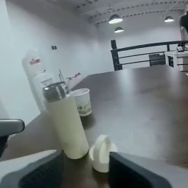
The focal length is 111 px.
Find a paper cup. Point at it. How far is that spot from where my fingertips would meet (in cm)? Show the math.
Where the fingertips would meet: at (79, 148), depth ≈ 10.7 cm
Paper cup: at (82, 100), depth ≈ 37.3 cm
Ahead = object depth − fingertip depth = 37.3 − 10.7 = 26.6 cm
Right of the fingertips ≈ -0.6 cm
Down from the fingertips ≈ -4.0 cm
Distance = √(ahead² + right² + down²) = √(26.6² + (-0.6)² + (-4.0)²) = 26.9 cm
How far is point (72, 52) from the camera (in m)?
3.107
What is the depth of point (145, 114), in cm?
32.7
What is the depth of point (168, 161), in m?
0.169
